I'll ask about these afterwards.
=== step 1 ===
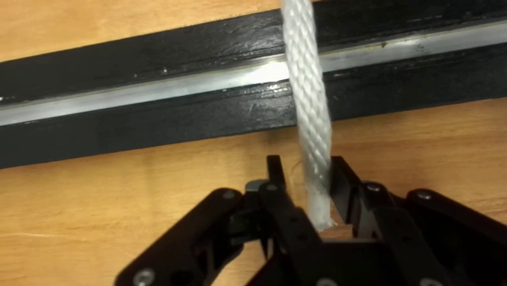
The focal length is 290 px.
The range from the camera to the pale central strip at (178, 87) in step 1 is 17.6 cm.
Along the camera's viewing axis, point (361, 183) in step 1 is 13.2 cm out.
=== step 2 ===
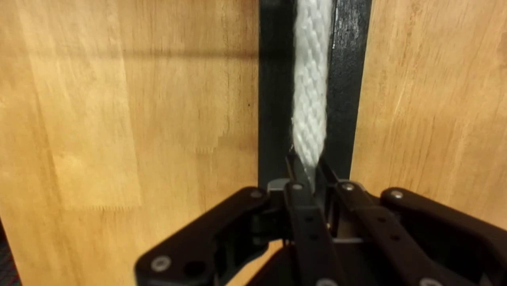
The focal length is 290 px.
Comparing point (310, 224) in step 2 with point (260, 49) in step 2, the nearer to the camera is point (310, 224) in step 2.
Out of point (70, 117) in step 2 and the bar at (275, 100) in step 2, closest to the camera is the bar at (275, 100) in step 2.
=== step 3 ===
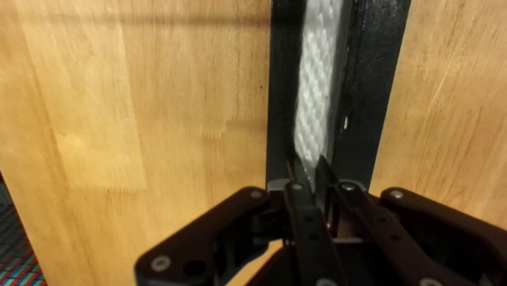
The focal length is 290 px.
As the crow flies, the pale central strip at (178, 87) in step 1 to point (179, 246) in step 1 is 11.0 cm.
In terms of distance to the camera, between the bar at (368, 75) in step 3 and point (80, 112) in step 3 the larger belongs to point (80, 112) in step 3.
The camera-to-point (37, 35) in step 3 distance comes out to 21.9 cm.
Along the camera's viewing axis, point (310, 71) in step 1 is 15.5 cm out.
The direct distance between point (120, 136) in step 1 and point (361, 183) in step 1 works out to 14.0 cm.
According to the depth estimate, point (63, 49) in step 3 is 22.2 cm from the camera.
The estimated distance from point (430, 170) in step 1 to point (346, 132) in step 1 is 6.4 cm.
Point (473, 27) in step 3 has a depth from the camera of 19.4 cm.
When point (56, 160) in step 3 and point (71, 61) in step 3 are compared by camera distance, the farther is point (56, 160) in step 3.
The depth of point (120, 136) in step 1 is 17.7 cm.
